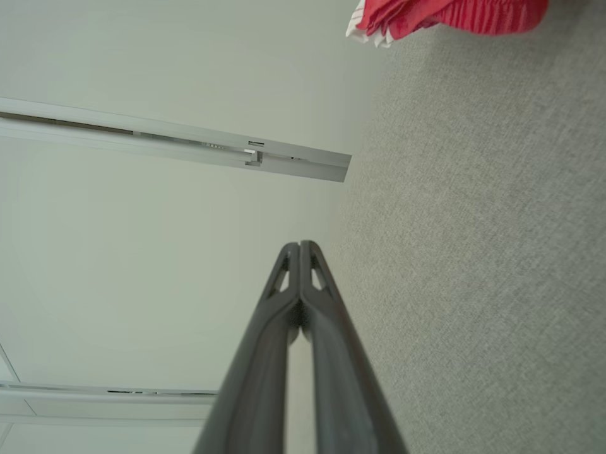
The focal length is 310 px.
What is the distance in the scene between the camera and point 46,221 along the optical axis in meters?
0.748

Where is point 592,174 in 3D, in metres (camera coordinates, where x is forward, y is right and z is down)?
(0.129, 0.119, -0.022)

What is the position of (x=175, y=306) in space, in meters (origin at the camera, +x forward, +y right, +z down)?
(0.959, -0.401, 0.249)

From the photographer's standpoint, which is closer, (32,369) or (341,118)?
(341,118)

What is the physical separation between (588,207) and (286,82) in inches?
23.77

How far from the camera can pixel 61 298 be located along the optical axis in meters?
0.888

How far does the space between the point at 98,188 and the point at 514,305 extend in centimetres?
82.9

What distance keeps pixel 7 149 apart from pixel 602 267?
3.111 ft

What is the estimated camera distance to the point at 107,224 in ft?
2.542

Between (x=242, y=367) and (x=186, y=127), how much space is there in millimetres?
698

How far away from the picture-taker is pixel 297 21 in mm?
579

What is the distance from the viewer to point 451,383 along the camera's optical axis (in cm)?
18.8

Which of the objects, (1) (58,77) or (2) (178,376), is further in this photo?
(2) (178,376)

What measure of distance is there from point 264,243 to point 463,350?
27.93 inches

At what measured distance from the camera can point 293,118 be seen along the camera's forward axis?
68.1cm

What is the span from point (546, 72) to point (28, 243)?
1054mm

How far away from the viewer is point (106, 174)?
27.68 inches

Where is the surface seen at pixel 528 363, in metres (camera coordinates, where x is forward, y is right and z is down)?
(0.147, 0.104, 0.064)

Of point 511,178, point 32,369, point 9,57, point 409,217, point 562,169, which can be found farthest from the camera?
point 32,369

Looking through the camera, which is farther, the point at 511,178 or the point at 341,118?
the point at 341,118

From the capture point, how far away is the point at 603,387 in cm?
11.8

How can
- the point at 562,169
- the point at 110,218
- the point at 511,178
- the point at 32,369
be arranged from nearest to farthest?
the point at 562,169
the point at 511,178
the point at 110,218
the point at 32,369

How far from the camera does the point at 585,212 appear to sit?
0.428 ft
